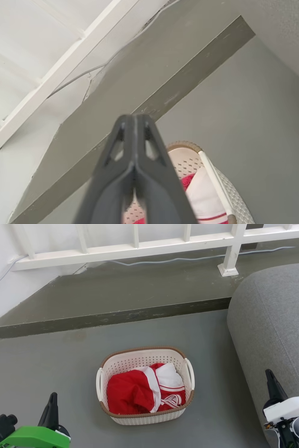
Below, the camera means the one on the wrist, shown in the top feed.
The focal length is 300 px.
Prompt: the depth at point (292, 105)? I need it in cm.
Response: 56.2 cm from the camera.

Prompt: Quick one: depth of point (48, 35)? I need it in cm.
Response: The camera is 97.2 cm from point (48, 35).

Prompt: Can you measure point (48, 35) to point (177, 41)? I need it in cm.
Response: Roughly 46.2 cm in a straight line.

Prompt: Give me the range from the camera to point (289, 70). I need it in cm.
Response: I'd estimate 60.1 cm.

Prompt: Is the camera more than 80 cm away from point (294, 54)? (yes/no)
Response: No

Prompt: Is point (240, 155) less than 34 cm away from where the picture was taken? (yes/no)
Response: No

